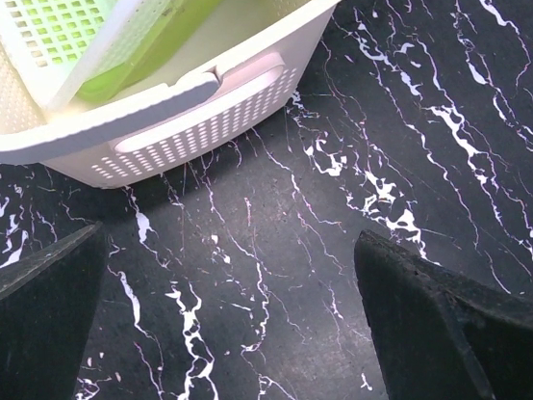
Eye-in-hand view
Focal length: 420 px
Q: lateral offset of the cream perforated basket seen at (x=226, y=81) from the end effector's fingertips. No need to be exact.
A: left 4 mm
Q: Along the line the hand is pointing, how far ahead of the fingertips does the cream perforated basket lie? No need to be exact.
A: approximately 117 mm
